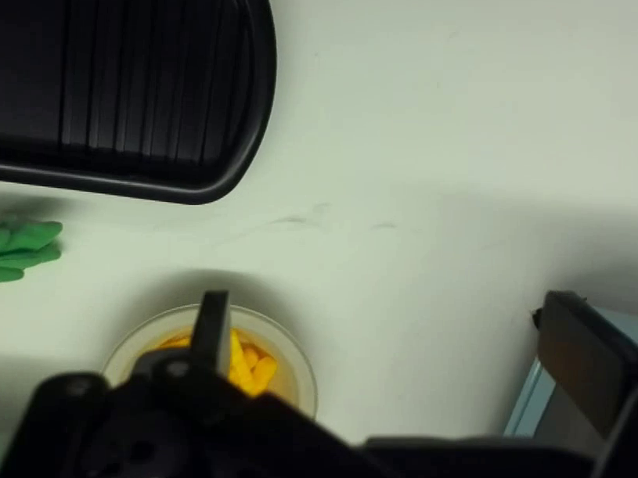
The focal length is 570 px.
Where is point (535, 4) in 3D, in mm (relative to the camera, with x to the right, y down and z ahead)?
(139, -152, 386)

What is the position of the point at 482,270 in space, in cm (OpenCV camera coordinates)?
(12.2, 2.4, 44.6)

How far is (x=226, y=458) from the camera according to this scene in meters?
0.092

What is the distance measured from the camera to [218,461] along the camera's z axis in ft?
0.309

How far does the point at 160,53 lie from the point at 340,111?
0.122 m

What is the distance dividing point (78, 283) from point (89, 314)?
26 mm

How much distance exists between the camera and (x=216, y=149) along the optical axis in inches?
14.65

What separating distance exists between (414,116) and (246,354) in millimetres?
208

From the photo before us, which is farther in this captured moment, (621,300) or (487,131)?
(621,300)

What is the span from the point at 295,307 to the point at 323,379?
6.8cm

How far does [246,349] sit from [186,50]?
0.214 metres

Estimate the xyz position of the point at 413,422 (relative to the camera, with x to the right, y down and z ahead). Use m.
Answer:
(0.078, 0.153, 0.485)

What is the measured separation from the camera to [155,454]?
0.113 metres

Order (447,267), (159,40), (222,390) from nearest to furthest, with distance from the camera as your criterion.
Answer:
(222,390) → (159,40) → (447,267)

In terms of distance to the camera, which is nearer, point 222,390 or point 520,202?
point 222,390

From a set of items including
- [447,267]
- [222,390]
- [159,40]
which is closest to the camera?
[222,390]

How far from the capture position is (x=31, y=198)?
14.70 inches

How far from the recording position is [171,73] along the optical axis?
0.353 m

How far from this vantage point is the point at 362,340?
17.75 inches

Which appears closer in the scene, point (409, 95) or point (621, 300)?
point (409, 95)

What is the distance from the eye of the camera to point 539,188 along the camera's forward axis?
431 millimetres

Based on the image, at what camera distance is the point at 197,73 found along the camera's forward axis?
35.5cm

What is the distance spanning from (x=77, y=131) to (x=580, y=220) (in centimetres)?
36.1
